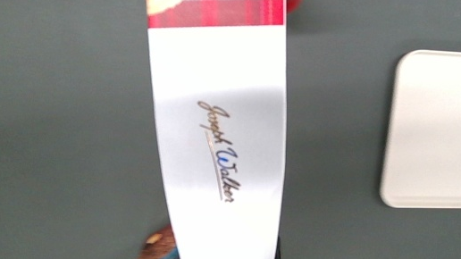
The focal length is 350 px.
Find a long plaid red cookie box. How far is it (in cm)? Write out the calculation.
Position in the image: (215, 4)
Endpoints: (156, 131), (285, 124)
Apparent span = √((285 − 156)² + (131 − 124)²) = 129 px
True span ≈ 3.6 cm
Distance from the camera = focal length × true span ÷ apparent span = 350 × 3.6 ÷ 129 = 9.8 cm
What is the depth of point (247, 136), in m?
0.100
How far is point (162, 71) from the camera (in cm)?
9.3
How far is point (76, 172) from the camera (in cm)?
51.9
